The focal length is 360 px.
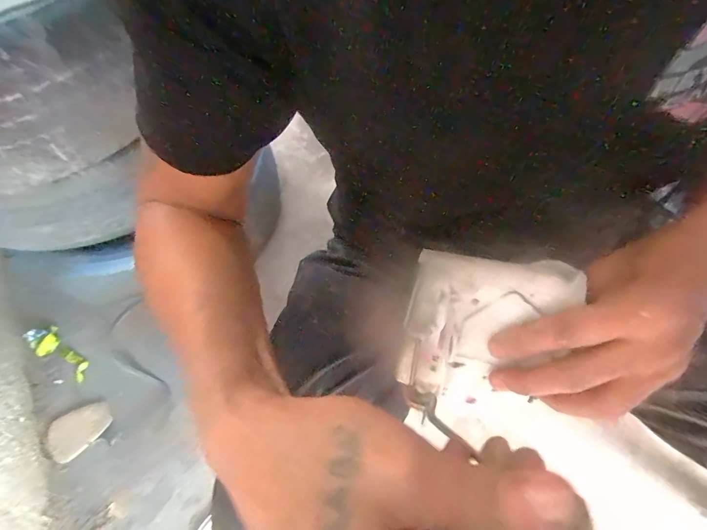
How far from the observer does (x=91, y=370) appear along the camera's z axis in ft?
2.245

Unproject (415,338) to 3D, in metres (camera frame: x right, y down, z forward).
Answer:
(0.037, 0.044, 0.214)

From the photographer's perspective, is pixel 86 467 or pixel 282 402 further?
pixel 86 467

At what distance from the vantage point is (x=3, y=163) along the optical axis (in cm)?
43.3

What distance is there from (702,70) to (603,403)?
188 millimetres

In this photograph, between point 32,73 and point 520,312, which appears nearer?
point 520,312

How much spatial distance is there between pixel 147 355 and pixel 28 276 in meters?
0.312

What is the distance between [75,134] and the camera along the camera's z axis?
0.462 m

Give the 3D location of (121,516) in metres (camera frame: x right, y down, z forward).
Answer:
(-0.367, 0.399, 0.564)

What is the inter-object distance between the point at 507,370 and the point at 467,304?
0.183 ft

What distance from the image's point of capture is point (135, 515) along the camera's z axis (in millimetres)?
566

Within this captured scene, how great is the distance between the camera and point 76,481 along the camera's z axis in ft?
1.917

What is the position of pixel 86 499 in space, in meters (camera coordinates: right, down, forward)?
(-0.429, 0.378, 0.572)

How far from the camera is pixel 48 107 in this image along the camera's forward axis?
424mm

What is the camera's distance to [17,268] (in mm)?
746

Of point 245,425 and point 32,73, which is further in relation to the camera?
point 32,73

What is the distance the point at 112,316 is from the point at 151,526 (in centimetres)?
36.5

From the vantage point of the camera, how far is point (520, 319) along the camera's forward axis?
0.228 meters

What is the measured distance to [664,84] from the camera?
0.182 metres

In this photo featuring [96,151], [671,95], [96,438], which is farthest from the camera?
[96,438]

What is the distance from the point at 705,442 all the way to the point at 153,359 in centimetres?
87.3

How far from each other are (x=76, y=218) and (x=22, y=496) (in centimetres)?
40.7

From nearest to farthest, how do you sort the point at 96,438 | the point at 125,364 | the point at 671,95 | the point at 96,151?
the point at 671,95 < the point at 96,151 < the point at 96,438 < the point at 125,364
